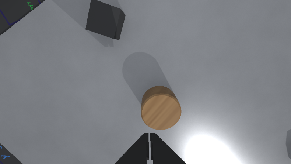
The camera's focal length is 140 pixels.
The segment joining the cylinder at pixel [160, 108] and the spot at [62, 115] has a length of 11.8 cm.
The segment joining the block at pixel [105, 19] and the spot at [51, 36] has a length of 6.8 cm.
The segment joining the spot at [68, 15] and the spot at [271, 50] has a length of 20.8 cm.
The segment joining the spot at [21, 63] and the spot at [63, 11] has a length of 7.3 cm.
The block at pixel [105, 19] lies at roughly 11.1 cm from the camera.
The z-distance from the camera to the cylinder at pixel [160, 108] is 12.8 cm.
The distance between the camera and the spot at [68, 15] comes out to 13.3 cm.
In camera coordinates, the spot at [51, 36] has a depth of 13.8 cm.
